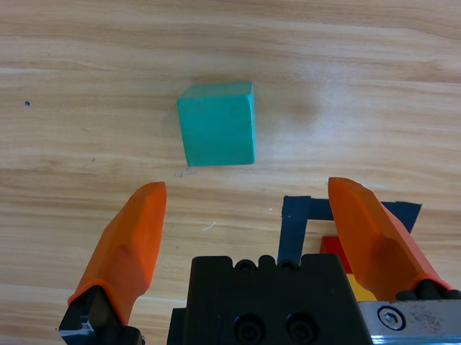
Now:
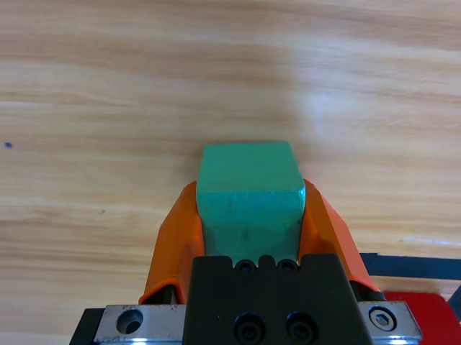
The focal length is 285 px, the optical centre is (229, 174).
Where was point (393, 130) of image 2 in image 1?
[301, 85]
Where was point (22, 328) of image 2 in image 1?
[25, 279]
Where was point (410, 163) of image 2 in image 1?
[319, 112]
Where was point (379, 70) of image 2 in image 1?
[281, 40]
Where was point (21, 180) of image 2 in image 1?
[34, 133]
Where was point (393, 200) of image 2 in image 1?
[313, 146]
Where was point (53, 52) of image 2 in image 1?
[61, 32]
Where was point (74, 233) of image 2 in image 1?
[71, 181]
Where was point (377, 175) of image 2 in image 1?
[296, 123]
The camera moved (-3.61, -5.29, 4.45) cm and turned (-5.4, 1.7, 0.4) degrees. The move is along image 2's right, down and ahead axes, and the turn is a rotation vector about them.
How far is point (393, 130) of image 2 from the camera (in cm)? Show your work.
Same point in image 1: (301, 85)
Lens distortion: small
Corrected for the turn = (301, 85) rotated by (5.4, -1.7, -0.4) degrees = (294, 55)
Disparity in x = 294 - 393 = -99 px
Pixels from centre = 294 - 229 = 65 px
Depth = (focal length * move right - pixels from centre * move ahead) / disparity = (285 * (-3.61) - 65 * 4.45) / (-99) = (-1028.85 - 289.25) / (-99) = -1318.1 / (-99) = 13.3 cm
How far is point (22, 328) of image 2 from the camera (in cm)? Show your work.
Same point in image 1: (25, 279)
Lens distortion: small
Corrected for the turn = (25, 279) rotated by (5.4, -1.7, -0.4) degrees = (19, 253)
Disparity in y = 253 - 328 = -75 px
Pixels from centre = 253 - 174 = 79 px
Depth = (focal length * move down - pixels from centre * move ahead) / disparity = (285 * (-5.29) - 79 * 4.45) / (-75) = (-1507.65 - 351.55) / (-75) = -1859.2 / (-75) = 24.8 cm
